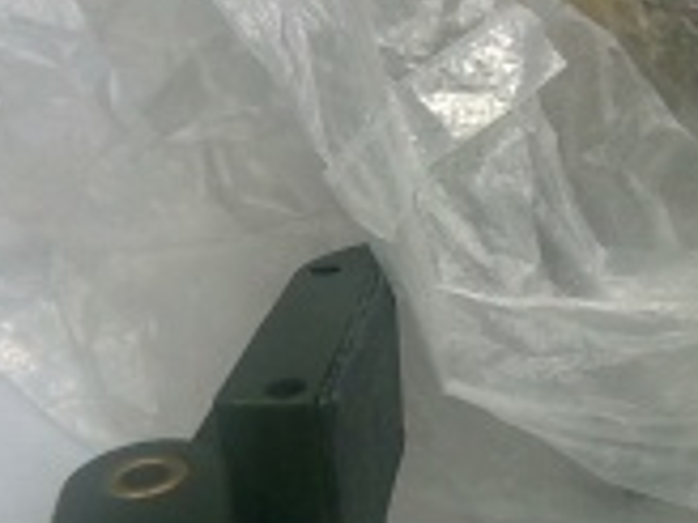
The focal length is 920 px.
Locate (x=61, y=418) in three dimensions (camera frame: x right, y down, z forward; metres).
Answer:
(-0.046, 0.026, 0.162)

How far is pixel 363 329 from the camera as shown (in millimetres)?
89

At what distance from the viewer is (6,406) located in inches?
6.61

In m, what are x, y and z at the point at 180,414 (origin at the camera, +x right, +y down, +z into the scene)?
(-0.026, 0.025, 0.155)

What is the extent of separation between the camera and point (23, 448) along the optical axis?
0.16 m

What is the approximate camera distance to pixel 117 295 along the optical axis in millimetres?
161

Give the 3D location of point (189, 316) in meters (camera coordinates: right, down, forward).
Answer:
(-0.024, 0.009, 0.154)

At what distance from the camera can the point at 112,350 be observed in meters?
0.16

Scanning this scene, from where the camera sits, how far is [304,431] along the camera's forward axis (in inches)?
2.97

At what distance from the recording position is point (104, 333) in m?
0.16

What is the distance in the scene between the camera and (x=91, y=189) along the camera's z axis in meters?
0.16

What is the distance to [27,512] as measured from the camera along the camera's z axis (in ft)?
0.51
